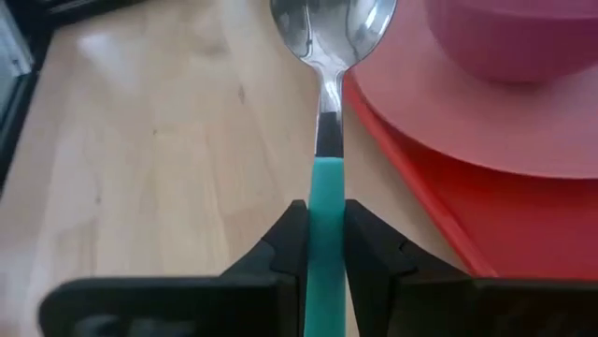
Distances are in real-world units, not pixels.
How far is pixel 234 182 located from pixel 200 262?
0.064m

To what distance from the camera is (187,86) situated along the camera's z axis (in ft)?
1.041

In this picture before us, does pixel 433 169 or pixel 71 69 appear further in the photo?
pixel 71 69

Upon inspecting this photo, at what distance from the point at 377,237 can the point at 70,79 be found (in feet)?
1.420

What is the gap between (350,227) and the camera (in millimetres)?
88

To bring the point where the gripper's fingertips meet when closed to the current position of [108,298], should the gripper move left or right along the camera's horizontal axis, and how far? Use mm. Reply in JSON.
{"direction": "left", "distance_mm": 32}

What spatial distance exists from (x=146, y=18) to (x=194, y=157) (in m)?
0.298

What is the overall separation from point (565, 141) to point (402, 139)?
0.105m

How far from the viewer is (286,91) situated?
287mm

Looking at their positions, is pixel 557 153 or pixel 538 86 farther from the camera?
pixel 538 86

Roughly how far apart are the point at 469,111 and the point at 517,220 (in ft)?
0.289

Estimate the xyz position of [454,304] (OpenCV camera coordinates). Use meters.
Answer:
(0.022, 0.019, 0.042)

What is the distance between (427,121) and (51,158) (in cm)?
33.4

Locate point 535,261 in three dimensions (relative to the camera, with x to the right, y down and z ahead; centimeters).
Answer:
(13.0, 5.1, 16.5)

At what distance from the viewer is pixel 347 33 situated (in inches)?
3.80

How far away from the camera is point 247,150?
25.1 centimetres

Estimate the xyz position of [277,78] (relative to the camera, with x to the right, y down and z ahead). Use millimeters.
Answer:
(-20, -89, 302)

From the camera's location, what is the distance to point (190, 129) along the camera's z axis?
10.90 inches

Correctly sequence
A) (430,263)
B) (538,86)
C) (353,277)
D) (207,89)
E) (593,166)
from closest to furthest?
(430,263) → (353,277) → (593,166) → (538,86) → (207,89)

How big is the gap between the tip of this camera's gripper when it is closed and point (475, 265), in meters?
0.098

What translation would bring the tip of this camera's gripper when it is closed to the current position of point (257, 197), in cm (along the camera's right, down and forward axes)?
(-4.0, 0.3, 11.2)

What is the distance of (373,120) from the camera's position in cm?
22.1

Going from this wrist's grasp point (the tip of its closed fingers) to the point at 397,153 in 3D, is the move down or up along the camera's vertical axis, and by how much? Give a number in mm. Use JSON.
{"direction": "up", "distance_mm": 28}

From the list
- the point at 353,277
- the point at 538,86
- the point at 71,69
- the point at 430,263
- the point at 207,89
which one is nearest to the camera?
the point at 430,263

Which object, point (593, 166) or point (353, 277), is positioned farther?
point (593, 166)

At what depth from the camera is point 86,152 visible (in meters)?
0.281

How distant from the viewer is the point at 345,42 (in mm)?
97
